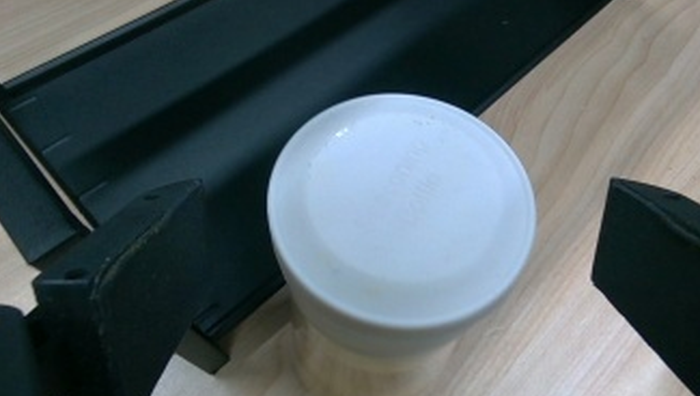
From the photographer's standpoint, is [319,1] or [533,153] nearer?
[533,153]

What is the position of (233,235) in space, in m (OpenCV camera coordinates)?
(-0.060, 0.019, 0.243)

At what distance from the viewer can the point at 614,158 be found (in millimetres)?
273

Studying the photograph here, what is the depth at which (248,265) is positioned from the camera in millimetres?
234

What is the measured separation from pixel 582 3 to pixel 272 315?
0.324 m

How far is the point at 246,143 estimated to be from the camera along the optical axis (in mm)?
278

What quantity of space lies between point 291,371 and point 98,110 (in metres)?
0.202

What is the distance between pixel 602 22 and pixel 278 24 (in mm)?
240

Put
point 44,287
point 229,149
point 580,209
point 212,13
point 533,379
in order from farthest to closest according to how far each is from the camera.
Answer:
point 212,13, point 229,149, point 580,209, point 533,379, point 44,287

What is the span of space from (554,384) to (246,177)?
0.187 meters

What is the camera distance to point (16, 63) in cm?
32.5

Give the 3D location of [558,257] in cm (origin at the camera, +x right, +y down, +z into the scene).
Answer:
(10.8, 3.1, 23.8)

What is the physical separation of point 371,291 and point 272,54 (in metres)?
0.251

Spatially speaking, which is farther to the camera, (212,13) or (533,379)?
(212,13)

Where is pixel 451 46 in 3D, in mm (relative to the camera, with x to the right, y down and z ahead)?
(71, -106, 324)

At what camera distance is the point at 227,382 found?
21.0cm

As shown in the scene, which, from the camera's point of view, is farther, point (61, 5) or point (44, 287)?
point (61, 5)

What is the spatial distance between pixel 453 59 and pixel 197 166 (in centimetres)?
18.2

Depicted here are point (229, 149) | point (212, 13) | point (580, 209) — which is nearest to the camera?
point (580, 209)

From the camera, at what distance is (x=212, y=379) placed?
21.1cm

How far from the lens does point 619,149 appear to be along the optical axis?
0.908 feet

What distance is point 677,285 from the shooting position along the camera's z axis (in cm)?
7.7

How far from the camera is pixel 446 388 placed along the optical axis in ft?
0.670
